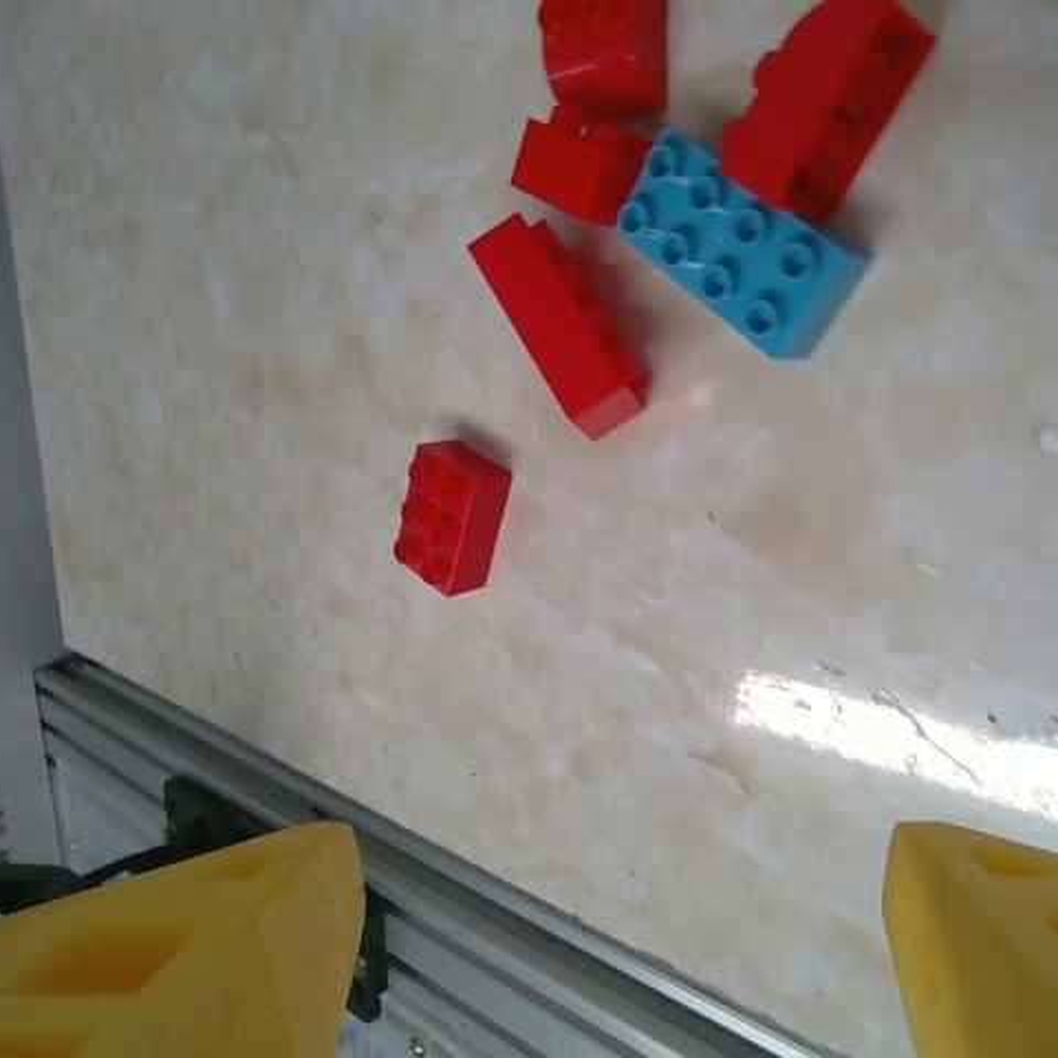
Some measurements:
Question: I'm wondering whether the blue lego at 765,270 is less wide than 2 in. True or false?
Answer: true

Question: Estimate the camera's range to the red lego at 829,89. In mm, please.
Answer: 189 mm

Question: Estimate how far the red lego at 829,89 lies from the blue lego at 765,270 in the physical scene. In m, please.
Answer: 0.044 m

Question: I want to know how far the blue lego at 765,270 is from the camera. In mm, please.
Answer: 219 mm

